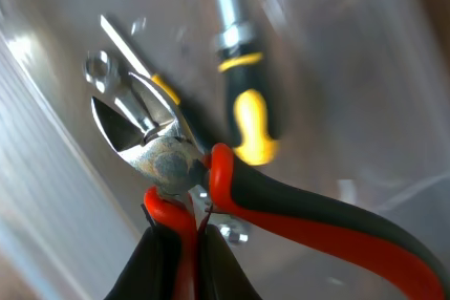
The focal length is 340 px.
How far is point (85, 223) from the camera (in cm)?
24.8
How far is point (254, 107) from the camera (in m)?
0.21
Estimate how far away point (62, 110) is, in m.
0.23
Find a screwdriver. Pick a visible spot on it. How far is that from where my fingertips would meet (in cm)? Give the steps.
Where the fingertips would meet: at (177, 253), depth ≈ 9.5 cm
Screwdriver: at (240, 55), depth ≈ 22.0 cm
Ahead = object depth - fingertip depth = 22.0 - 9.5 = 12.5 cm
Right of the fingertips ≈ 4.0 cm
Down from the fingertips ≈ -8.2 cm
Straight-line distance = sqrt(ahead^2 + right^2 + down^2) = sqrt(12.5^2 + 4.0^2 + (-8.2)^2) = 15.5 cm
